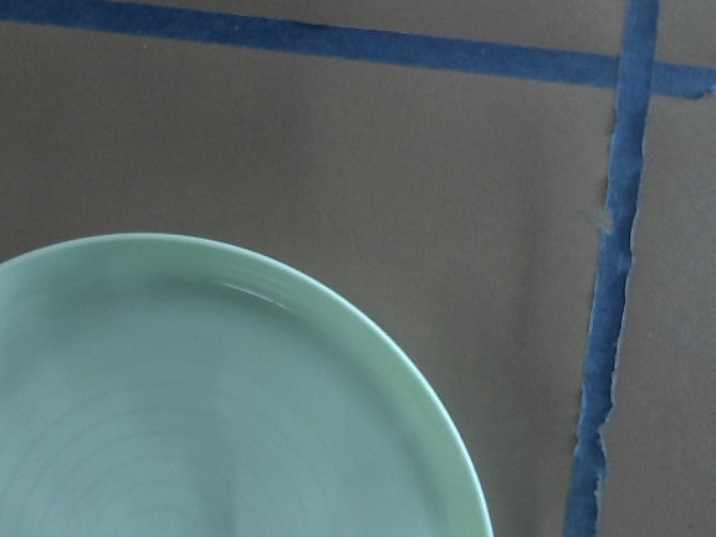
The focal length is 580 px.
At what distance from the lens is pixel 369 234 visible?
6.73 inches

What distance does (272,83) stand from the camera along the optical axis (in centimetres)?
17.5

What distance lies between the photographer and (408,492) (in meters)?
0.16

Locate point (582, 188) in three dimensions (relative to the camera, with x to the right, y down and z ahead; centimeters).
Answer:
(6.5, -2.3, 16.9)

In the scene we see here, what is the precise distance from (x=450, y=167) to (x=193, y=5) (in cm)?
9.3

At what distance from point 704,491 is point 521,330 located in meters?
0.07

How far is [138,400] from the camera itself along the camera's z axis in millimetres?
166

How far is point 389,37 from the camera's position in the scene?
6.87 inches

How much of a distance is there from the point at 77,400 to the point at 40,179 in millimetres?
68

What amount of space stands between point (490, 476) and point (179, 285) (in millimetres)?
104

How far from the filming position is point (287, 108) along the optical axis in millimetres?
175

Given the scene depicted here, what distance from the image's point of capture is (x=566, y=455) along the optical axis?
0.16 m

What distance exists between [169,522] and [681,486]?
14.5 centimetres

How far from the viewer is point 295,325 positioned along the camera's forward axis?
16.2 cm

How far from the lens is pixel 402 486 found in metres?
0.16

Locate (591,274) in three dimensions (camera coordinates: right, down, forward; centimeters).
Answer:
(6.7, 0.2, 16.7)

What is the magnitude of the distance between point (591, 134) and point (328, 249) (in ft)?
0.28

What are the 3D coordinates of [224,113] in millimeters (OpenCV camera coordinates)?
(-40, -47, 175)
